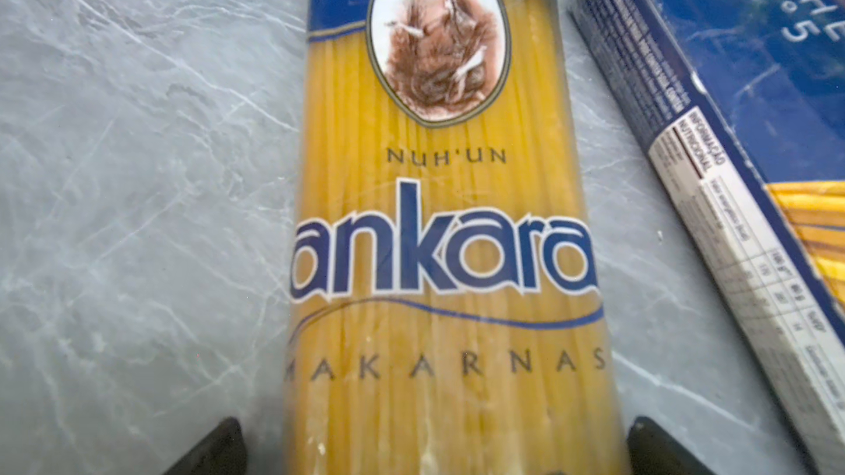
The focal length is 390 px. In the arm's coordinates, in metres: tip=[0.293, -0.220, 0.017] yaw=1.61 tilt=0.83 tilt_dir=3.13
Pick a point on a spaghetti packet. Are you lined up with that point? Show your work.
Spaghetti packet: at (458, 456)
Going straight down, the gripper lands at: (435, 444)
Gap right in the picture ≈ 0.003 m
Gap up in the picture ≈ 0.002 m
Picture right, in the arm's axes = (cos(yaw), sin(yaw)) = (cos(1.61), sin(1.61)) = (-0.039, 0.999)
Picture up, in the arm's axes = (-sin(yaw), cos(yaw)) = (-0.999, -0.039)
Move = gap right × picture right + gap up × picture up = 0.003 × (-0.039, 0.999) + 0.002 × (-0.999, -0.039) = (-0.002, 0.003) m
Goal = tip + move = (0.293, -0.220) + (-0.002, 0.003) = (0.291, -0.217) m
Length of the move = √((-0.002)² + 0.003²) = 0.004 m
Lined up (within 0.02 m)? 0.004 < 0.02, so yes
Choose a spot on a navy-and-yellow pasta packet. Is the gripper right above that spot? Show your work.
Navy-and-yellow pasta packet: at (823, 136)
Going straight down, the gripper lands at: (435, 444)
Gap right in the picture ≈ 0.086 m
Gap up in the picture ≈ 0.062 m
Picture right, in the arm's axes = (cos(yaw), sin(yaw)) = (cos(1.61), sin(1.61)) = (-0.039, 0.999)
Picture up, in the arm's axes = (-sin(yaw), cos(yaw)) = (-0.999, -0.039)
Move = gap right × picture right + gap up × picture up = 0.086 × (-0.039, 0.999) + 0.062 × (-0.999, -0.039) = (-0.065, 0.083) m
Goal = tip + move = (0.293, -0.220) + (-0.065, 0.083) = (0.228, -0.137) m
Length of the move = √((-0.065)² + 0.083²) = 0.105 m
Lined up (within 0.02 m)? 0.105 ≥ 0.02, so no
